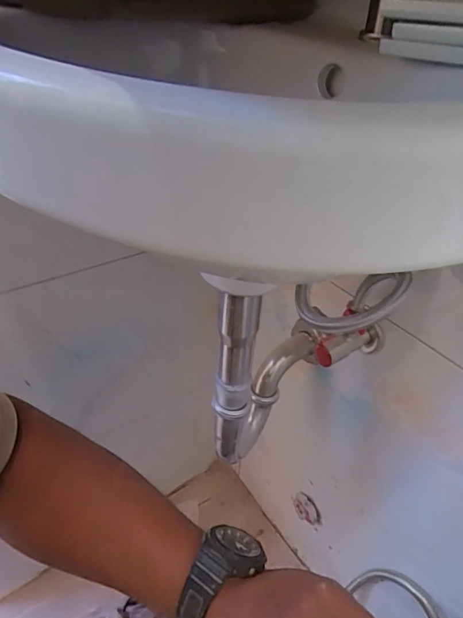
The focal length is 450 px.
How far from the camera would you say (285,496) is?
80.9 cm

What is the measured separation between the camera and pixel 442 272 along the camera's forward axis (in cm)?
42.2

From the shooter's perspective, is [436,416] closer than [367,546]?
Yes

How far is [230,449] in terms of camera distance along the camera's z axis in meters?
0.530

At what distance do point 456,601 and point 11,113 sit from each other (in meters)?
0.664

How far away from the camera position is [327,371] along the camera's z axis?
626 mm

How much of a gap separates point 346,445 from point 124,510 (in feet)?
1.317

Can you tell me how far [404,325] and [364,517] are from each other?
1.096ft

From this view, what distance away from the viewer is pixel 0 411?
32.6 cm

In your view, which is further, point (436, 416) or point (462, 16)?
point (436, 416)

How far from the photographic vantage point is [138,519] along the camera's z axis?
1.060 feet

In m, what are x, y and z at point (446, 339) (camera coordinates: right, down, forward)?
(0.208, 0.030, 0.433)

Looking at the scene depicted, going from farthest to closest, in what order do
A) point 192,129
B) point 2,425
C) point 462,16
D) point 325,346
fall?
point 325,346
point 2,425
point 462,16
point 192,129

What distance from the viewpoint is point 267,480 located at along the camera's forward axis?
0.847 meters

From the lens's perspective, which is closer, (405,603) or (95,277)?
(95,277)

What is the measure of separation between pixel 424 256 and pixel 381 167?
1.58 inches

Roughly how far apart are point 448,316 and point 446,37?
10.09 inches

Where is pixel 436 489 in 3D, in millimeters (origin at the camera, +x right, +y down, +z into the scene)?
(237, 209, 518)

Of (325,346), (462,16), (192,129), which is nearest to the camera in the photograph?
(192,129)

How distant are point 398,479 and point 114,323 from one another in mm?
427

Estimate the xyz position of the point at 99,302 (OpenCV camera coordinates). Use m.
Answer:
(-0.173, -0.009, 0.588)

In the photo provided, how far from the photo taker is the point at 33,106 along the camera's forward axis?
0.471 feet

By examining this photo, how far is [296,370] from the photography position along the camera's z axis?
656 millimetres
